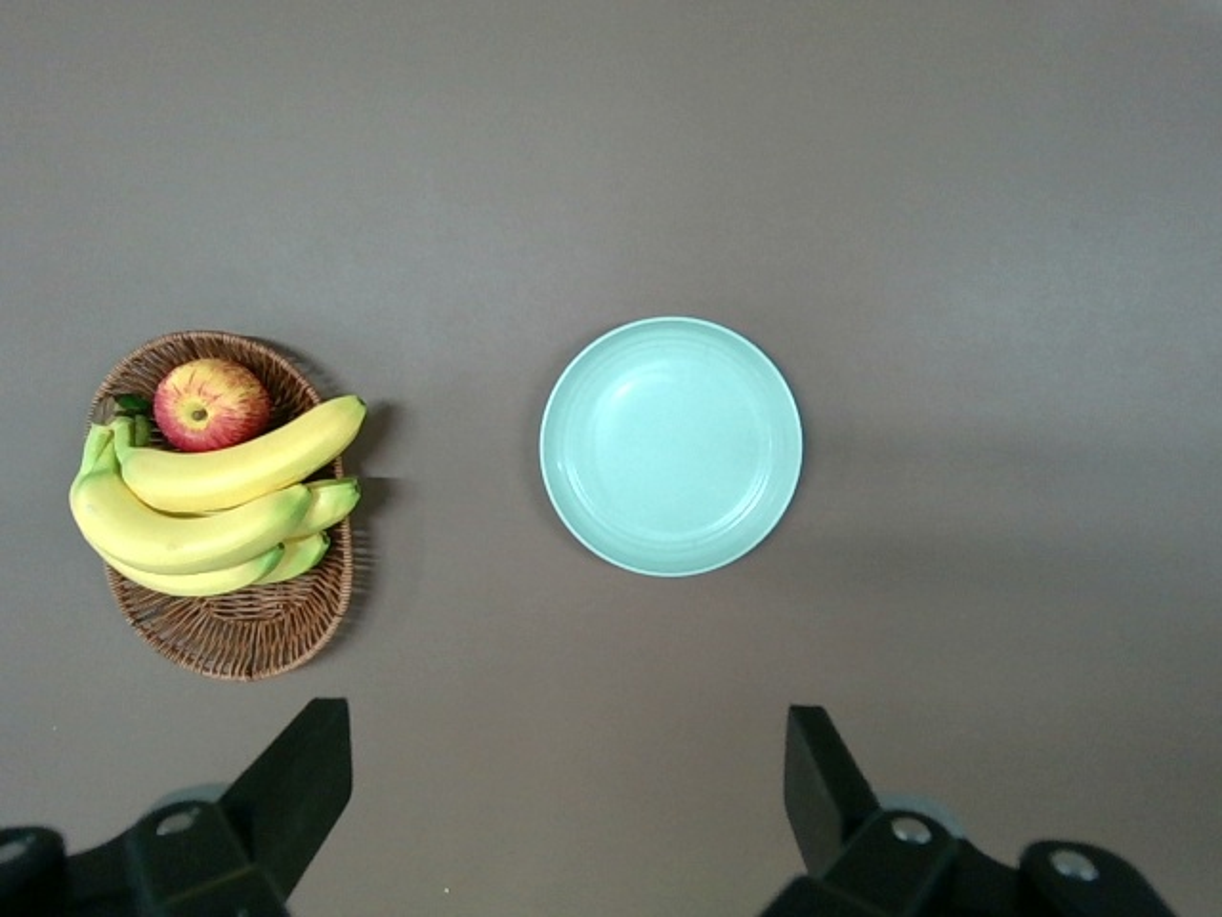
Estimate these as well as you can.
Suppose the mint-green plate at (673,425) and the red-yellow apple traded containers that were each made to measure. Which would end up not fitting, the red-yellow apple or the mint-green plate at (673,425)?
the mint-green plate
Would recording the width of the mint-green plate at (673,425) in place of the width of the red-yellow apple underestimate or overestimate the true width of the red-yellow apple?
overestimate
